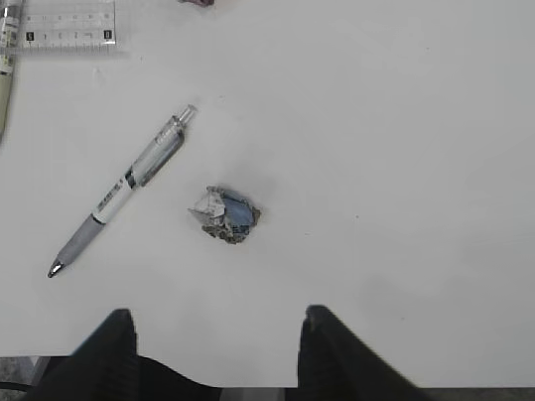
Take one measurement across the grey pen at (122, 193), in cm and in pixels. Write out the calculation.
Real size ≈ 14.8 cm
Edge pixels: (52, 276), (195, 109)
Size in pixels = √((195 - 52)² + (276 - 109)²) = 220 px
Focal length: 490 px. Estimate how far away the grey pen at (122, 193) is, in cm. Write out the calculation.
Depth = focal length · real size / size in pixels = 490 · 14.8 / 220 = 33.0 cm
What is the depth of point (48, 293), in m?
0.34
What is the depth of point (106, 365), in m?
0.09
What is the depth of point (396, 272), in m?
0.30
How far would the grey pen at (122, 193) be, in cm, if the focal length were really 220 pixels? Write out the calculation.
Depth = focal length · real size / size in pixels = 220 · 14.8 / 220 = 14.8 cm
